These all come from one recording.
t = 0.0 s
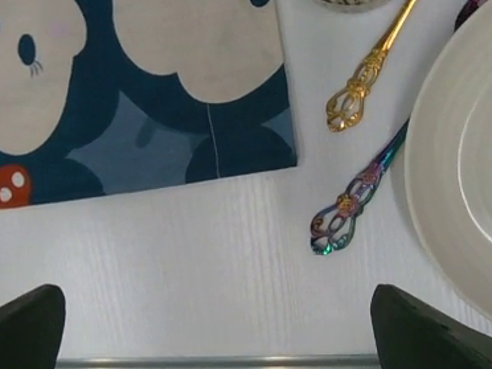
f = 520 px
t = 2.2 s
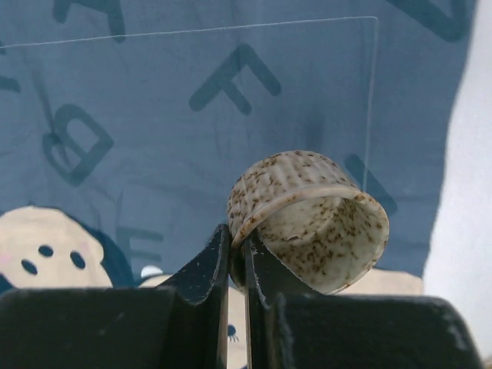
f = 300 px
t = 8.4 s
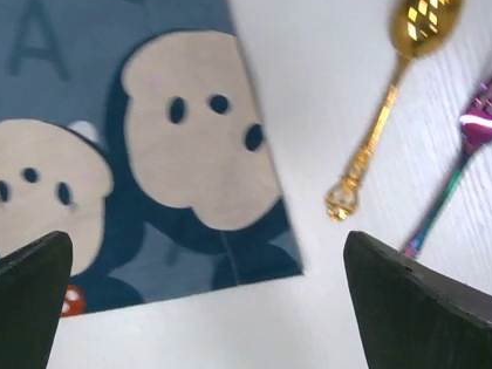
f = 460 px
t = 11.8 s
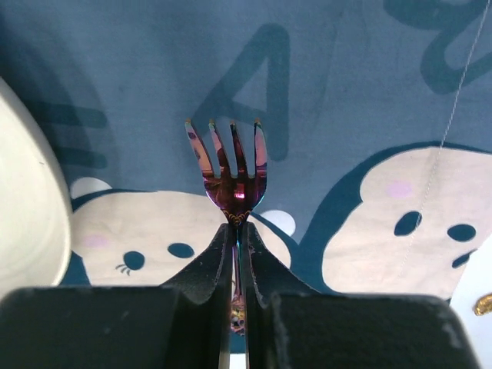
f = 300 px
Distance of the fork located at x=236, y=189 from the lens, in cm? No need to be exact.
14
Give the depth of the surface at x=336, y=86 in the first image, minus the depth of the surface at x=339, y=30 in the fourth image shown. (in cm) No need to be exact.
18
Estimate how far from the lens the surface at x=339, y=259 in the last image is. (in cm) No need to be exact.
19
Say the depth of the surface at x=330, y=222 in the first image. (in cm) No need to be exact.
31
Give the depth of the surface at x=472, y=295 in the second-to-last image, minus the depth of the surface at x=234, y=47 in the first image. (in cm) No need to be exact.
-21
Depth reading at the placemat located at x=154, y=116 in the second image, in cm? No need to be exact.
21
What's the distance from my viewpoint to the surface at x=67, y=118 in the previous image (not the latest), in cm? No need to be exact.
33
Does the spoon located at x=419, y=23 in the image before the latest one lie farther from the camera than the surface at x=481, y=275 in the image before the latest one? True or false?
false
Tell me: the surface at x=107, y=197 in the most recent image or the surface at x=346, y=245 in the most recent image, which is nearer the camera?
surface at x=107, y=197 in the most recent image
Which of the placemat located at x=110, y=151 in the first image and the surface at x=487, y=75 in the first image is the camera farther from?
placemat located at x=110, y=151 in the first image
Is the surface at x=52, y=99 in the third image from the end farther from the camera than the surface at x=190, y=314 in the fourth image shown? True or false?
true
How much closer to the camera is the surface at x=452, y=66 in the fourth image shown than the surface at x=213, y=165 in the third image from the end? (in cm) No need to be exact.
9
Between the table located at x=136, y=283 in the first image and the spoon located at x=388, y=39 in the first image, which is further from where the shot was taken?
table
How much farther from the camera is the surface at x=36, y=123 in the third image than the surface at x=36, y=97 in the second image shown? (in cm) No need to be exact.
12
